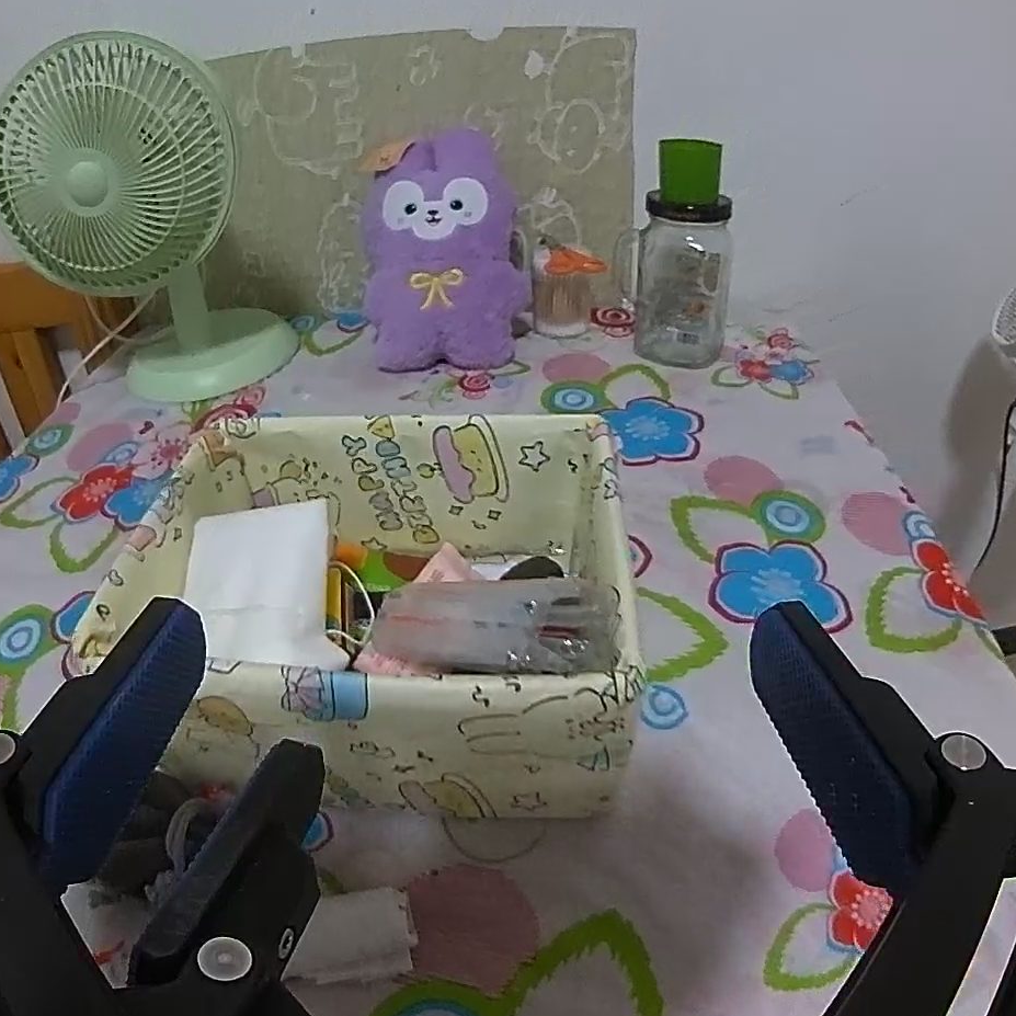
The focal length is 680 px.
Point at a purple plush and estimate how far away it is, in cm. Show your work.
Pixel: (444, 258)
Endpoints: (365, 252), (511, 247)
Apparent size = sqrt((511 - 365)^2 + (252 - 247)^2) = 146 px
Physical size ≈ 12.6 cm
Depth = focal length * physical size / apparent size = 680 * 12.6 / 146 = 58.7 cm
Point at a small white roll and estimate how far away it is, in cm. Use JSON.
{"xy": [362, 926], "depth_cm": 18.4}
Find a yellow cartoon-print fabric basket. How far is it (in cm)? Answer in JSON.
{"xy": [417, 751], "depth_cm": 20.3}
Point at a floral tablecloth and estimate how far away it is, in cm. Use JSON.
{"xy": [767, 575], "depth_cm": 34.2}
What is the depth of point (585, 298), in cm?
60.3
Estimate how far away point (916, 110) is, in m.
0.541
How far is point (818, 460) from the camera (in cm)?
42.7
